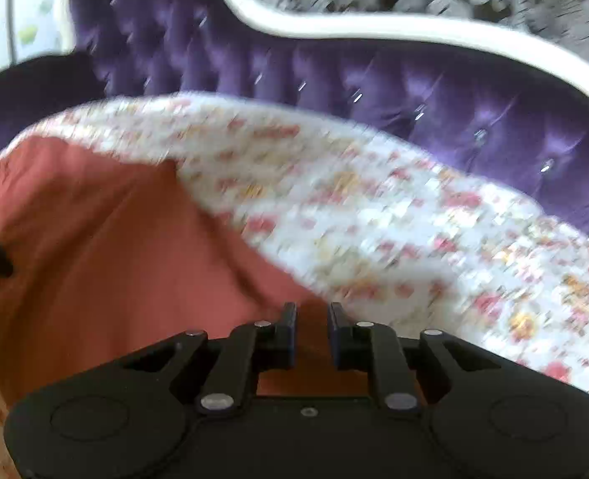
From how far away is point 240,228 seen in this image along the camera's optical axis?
0.26m

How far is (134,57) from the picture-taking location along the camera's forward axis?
1.926 ft

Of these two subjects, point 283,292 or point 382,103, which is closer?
point 283,292

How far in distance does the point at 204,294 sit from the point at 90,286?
0.298 feet

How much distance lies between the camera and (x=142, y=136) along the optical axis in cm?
42.1

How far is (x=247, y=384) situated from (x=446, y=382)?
4.6cm

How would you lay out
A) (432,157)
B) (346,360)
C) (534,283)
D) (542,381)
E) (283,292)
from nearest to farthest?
(542,381), (346,360), (283,292), (534,283), (432,157)

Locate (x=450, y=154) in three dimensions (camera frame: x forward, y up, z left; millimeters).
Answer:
(375, 115, -210)

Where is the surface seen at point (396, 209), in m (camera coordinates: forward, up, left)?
(0.291, 0.029, -0.098)

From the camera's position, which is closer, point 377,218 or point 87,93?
point 377,218

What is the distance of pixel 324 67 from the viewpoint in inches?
17.56

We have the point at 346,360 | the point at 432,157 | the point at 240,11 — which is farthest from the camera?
the point at 240,11

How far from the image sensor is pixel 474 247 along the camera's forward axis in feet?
0.82

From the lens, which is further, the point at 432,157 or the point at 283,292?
the point at 432,157

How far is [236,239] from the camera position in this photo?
0.746 ft

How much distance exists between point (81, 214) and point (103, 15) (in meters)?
0.66

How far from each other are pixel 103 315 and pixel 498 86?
0.48 meters

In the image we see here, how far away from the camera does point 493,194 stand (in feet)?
1.06

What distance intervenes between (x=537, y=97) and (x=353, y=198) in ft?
0.94

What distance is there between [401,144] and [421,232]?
0.19m

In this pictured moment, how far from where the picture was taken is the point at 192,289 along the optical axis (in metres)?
0.19

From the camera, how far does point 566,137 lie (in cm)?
26.7

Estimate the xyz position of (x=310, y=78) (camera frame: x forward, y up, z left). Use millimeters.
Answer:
(469, 267, -25)
